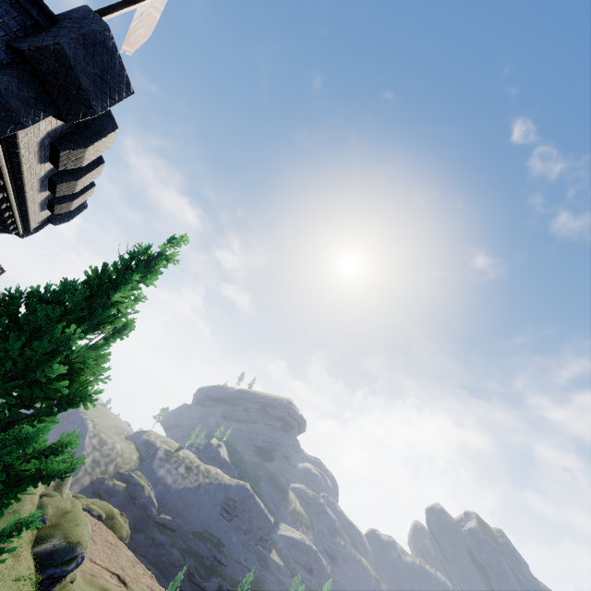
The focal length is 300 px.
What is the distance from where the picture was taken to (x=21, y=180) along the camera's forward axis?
8.30 m

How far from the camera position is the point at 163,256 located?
5.51 metres

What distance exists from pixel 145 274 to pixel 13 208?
27.7 ft

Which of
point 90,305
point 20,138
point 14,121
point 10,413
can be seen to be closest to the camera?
point 10,413

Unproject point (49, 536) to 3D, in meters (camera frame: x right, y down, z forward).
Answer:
(-23.87, 23.33, 28.66)

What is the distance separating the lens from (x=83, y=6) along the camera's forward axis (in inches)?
260

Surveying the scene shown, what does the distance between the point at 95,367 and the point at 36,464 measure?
149 cm

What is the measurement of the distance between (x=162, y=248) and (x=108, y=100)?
429 cm

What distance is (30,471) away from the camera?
377cm

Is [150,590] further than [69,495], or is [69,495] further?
[150,590]

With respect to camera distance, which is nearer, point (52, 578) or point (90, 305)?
point (90, 305)

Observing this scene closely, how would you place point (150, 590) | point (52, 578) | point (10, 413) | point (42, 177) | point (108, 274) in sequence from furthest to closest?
point (150, 590), point (52, 578), point (42, 177), point (108, 274), point (10, 413)

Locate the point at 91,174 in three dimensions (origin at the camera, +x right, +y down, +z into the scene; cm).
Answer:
(-733, -437, 1063)

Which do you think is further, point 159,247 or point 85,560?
point 85,560

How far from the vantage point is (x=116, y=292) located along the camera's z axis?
479 cm

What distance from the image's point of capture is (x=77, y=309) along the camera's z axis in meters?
4.33

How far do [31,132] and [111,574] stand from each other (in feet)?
196

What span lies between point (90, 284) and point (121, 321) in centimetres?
77

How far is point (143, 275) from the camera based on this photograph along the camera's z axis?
213 inches

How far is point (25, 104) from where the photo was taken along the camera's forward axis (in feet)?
19.3

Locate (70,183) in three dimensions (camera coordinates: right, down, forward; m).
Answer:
(-7.70, -3.84, 10.12)

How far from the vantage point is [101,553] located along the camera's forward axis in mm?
44531

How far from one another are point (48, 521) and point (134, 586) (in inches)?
905
